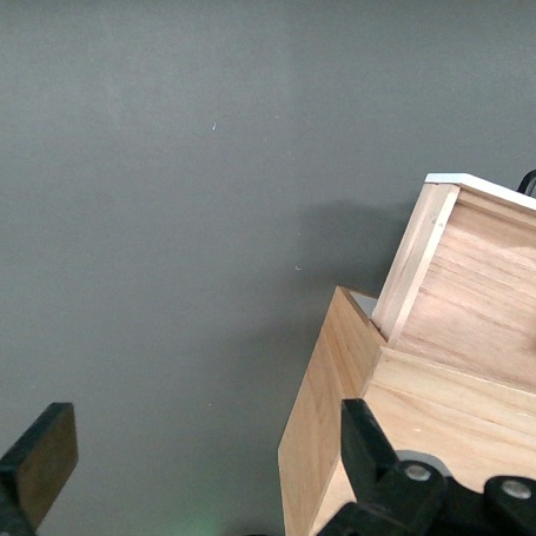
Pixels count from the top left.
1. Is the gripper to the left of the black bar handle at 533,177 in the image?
Yep.
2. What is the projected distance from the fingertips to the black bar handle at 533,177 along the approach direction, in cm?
26.2 centimeters.
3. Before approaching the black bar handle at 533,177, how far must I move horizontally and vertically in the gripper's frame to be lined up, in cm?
Right 27.9 centimeters, up 11.4 centimeters.
